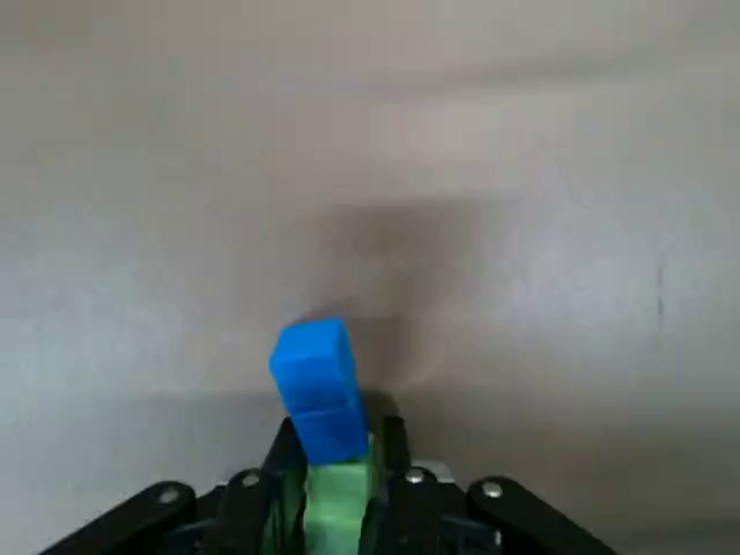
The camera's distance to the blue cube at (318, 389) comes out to 12.0 cm.
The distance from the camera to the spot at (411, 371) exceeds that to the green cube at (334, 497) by 2.4 cm.
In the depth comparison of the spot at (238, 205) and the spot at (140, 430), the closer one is the spot at (238, 205).
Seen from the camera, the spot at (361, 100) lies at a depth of 11.9 cm.
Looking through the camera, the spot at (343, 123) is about 12.1 cm away.
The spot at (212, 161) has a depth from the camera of 12.7 cm.
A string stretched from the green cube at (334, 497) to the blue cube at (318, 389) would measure 3.3 cm.
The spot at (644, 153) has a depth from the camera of 12.1 cm.
